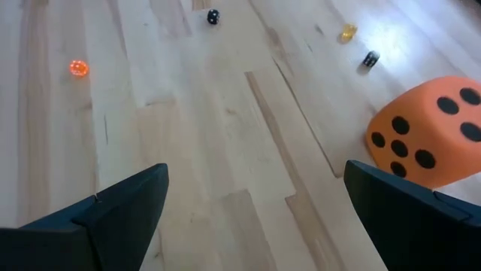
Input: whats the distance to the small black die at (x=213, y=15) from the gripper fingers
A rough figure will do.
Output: 29 cm
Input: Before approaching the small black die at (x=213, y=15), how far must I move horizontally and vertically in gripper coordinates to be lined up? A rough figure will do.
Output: left 5 cm; up 9 cm
